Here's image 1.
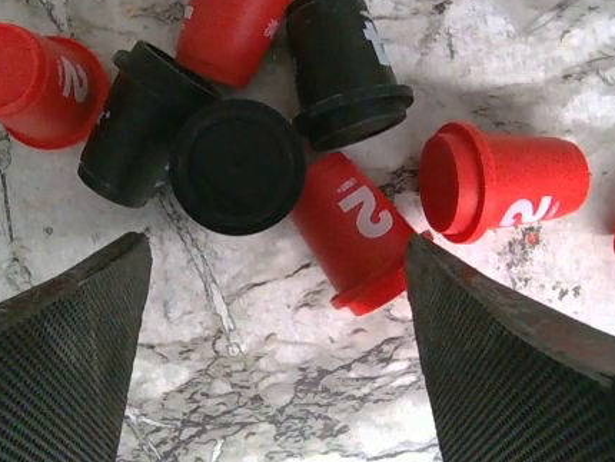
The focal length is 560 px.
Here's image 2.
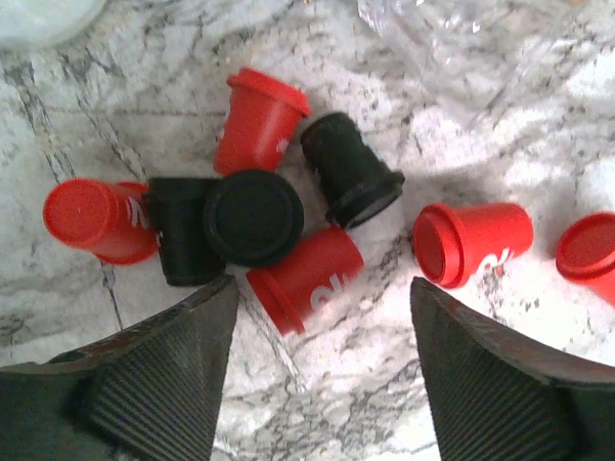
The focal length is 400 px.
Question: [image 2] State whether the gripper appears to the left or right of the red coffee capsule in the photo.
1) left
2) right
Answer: 1

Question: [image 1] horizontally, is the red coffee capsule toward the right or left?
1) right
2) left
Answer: 2

